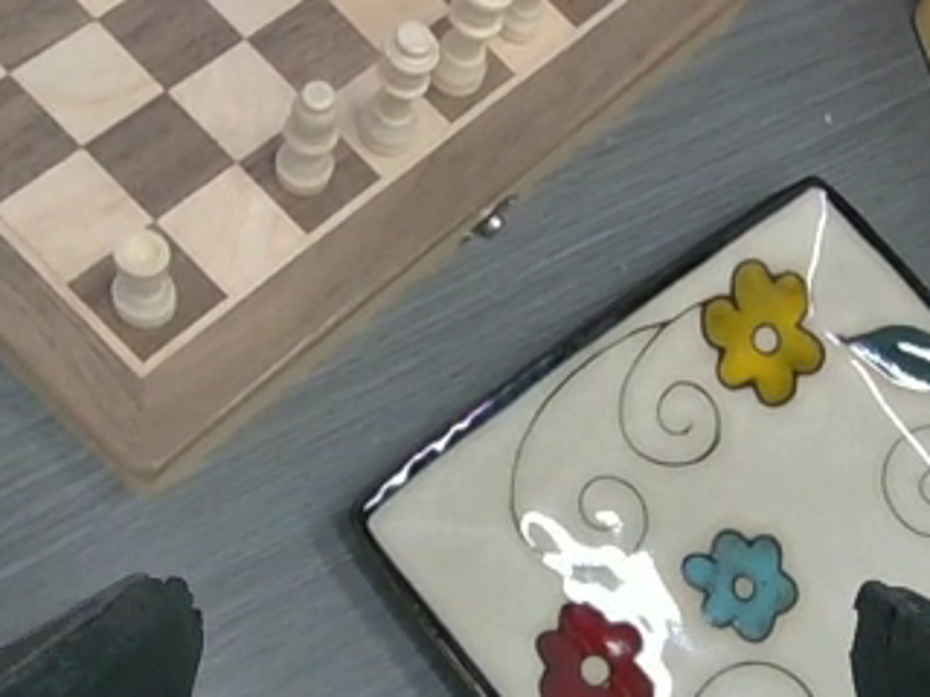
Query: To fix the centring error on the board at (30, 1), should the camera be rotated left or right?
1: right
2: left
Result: 2: left
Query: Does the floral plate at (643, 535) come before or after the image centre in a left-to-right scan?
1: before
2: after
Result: 2: after
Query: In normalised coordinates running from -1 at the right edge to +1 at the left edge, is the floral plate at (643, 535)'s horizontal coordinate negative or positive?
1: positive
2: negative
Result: 2: negative
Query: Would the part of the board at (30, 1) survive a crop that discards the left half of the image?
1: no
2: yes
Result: 1: no
